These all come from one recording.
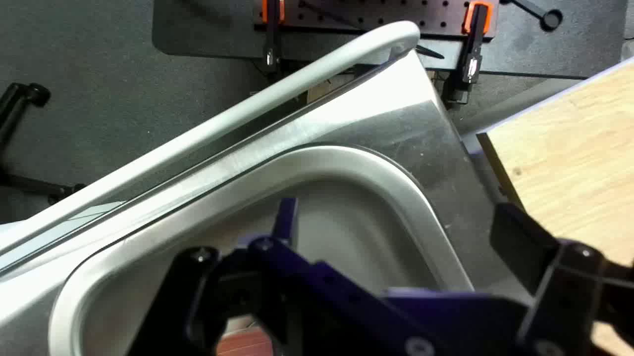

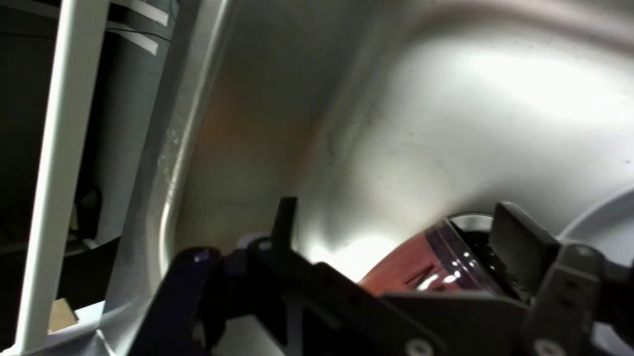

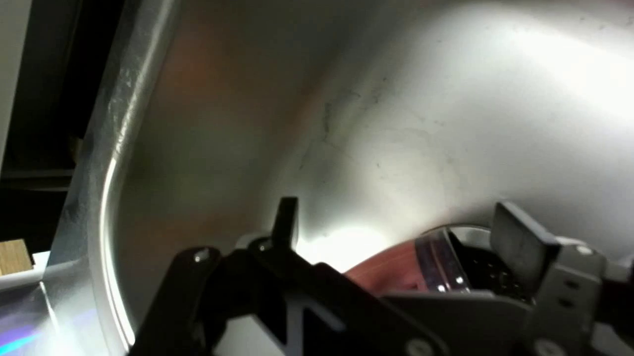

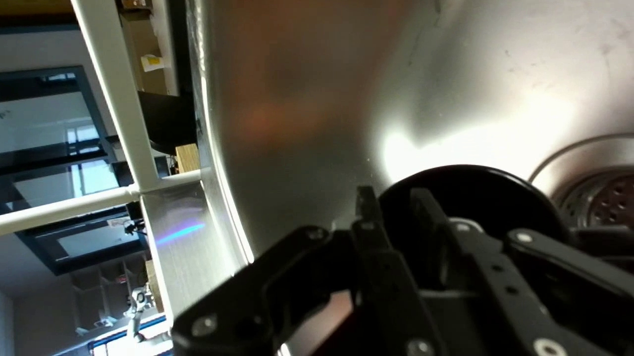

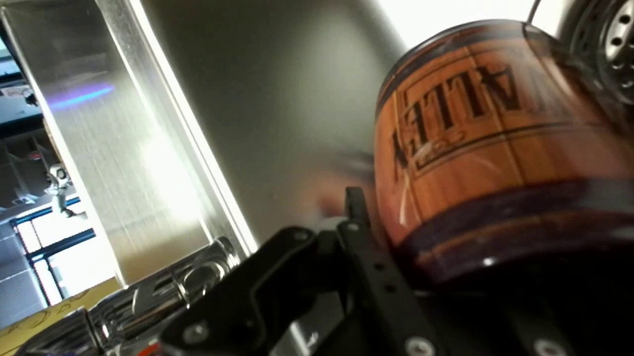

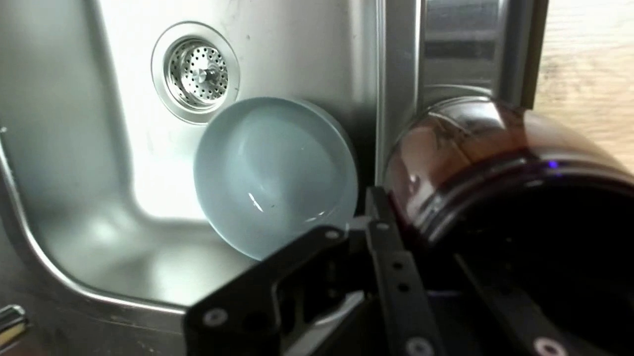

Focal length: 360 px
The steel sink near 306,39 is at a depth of thirty-eight centimetres.
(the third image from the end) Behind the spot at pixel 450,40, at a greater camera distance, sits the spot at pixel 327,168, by six centimetres.
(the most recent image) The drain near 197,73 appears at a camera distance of forty-two centimetres.
